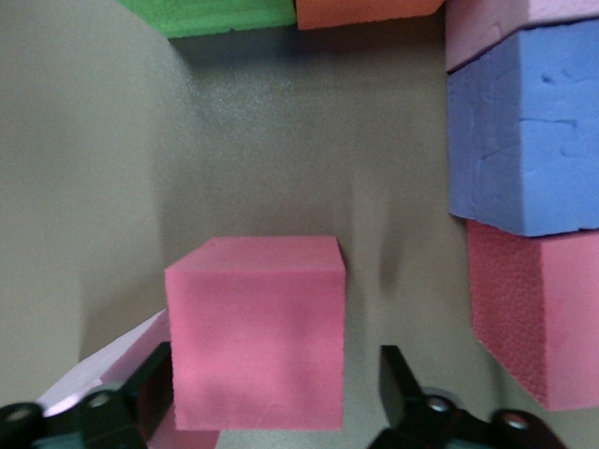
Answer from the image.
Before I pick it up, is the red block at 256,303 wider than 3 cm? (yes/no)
Yes.

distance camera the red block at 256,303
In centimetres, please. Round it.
Approx. 12 cm.

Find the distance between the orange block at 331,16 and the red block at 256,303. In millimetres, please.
Approx. 118 mm.

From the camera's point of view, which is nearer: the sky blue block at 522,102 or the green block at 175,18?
The sky blue block.

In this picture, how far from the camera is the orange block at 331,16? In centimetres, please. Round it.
Approx. 15 cm.

